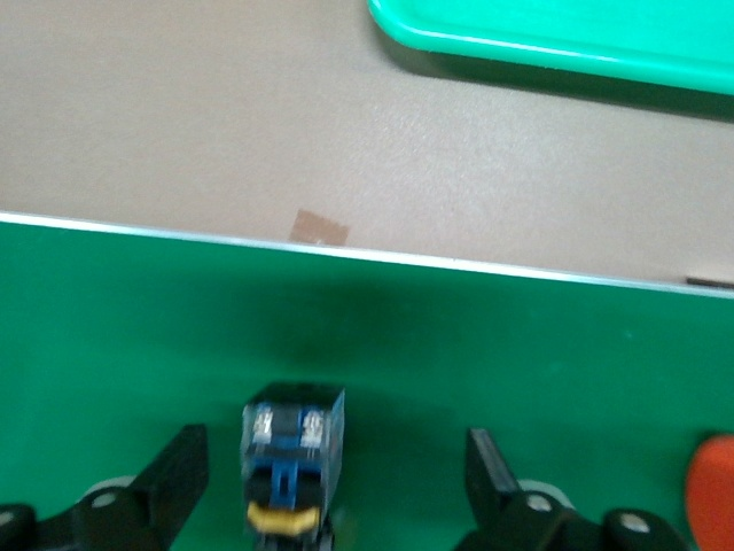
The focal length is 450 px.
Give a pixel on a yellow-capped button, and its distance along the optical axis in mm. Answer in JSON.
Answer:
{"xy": [293, 454], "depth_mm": 139}

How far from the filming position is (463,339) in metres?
0.164

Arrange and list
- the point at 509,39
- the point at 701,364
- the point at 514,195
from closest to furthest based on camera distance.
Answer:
the point at 701,364, the point at 509,39, the point at 514,195

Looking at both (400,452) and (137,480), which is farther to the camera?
(400,452)

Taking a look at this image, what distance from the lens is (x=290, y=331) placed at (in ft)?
0.557

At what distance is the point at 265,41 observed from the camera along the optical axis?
228 millimetres

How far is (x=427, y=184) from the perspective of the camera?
0.228 metres

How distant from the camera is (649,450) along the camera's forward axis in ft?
0.534

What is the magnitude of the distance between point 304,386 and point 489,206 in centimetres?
13.0

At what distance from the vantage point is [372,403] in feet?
0.557

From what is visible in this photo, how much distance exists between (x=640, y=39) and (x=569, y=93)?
0.040 metres

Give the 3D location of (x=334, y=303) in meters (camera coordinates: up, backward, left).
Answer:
(-0.010, -0.167, 0.013)

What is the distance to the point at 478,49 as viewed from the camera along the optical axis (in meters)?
0.197

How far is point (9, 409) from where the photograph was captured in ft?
0.600

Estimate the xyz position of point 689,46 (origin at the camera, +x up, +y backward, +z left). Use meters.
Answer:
(0.110, -0.210, -0.153)

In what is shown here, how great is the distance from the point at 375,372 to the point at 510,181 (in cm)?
12.3

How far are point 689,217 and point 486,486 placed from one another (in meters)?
0.183

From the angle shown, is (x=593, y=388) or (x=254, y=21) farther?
(x=254, y=21)
